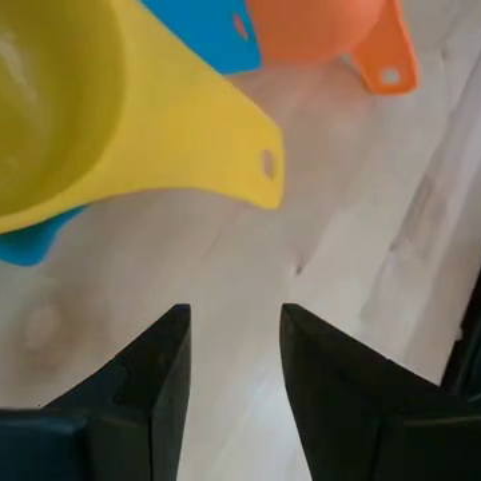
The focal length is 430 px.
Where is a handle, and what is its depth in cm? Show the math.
Pixel: (384, 54)
Edge pixels: (353, 60), (410, 42)
Span in pixels = sqrt((410 - 353)**2 + (60 - 42)**2) = 60 px
Actual span ~ 2.8 cm
Distance from the camera = focal length * actual span / span in pixels = 430 * 2.8 / 60 = 20.1 cm
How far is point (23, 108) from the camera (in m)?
0.125
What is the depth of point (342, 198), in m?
0.228
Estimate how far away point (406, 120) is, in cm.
26.3
